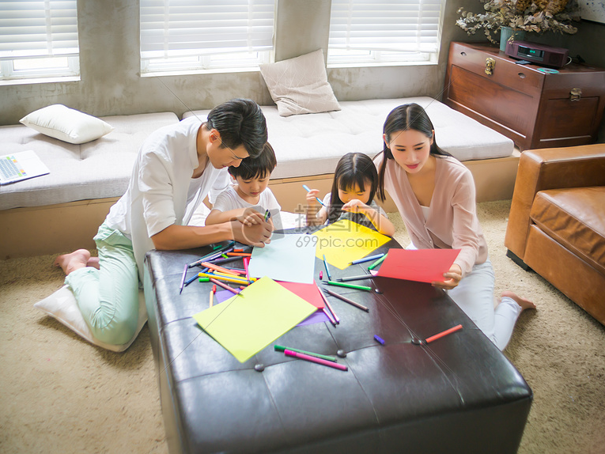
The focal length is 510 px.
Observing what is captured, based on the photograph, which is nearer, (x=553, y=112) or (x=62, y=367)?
(x=62, y=367)

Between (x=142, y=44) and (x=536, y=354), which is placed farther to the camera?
(x=142, y=44)

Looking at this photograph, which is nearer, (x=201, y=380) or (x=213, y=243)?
(x=201, y=380)

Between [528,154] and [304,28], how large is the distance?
1.69m

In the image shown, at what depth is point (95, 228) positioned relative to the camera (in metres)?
2.46

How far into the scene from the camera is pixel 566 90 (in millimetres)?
2815

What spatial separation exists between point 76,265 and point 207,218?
750mm

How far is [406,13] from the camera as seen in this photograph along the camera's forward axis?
11.5 ft

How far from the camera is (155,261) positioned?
4.93 ft

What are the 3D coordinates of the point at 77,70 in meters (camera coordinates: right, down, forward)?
(-1.32, -0.92, 3.03)

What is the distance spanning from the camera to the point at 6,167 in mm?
2340

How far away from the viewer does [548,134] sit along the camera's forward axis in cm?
291

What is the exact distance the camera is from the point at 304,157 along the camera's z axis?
8.72 ft

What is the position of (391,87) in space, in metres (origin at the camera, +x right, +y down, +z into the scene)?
(0.64, -1.00, 3.67)

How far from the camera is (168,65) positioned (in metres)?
3.25

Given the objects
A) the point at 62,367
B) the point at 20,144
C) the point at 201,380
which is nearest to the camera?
the point at 201,380

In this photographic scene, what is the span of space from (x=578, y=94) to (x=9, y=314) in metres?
3.02

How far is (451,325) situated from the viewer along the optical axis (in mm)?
1290

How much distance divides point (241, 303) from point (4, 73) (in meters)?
2.48

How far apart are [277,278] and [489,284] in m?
0.84

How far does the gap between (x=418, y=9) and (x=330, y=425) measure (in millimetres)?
3242

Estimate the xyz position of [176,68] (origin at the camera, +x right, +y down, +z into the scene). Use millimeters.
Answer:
(-802, -1011, 3274)

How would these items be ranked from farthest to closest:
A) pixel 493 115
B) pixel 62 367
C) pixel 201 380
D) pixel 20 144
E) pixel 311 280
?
1. pixel 493 115
2. pixel 20 144
3. pixel 62 367
4. pixel 311 280
5. pixel 201 380
